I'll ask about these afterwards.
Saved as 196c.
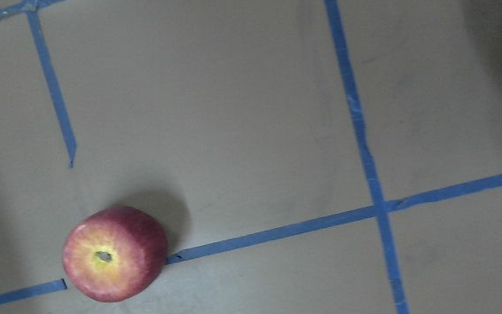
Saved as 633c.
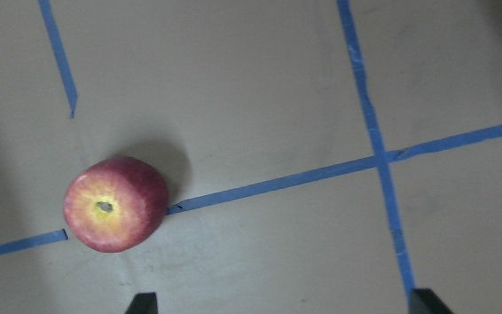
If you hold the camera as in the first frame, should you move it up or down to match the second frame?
down
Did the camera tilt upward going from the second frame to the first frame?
yes
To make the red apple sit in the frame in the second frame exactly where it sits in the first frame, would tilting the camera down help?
no
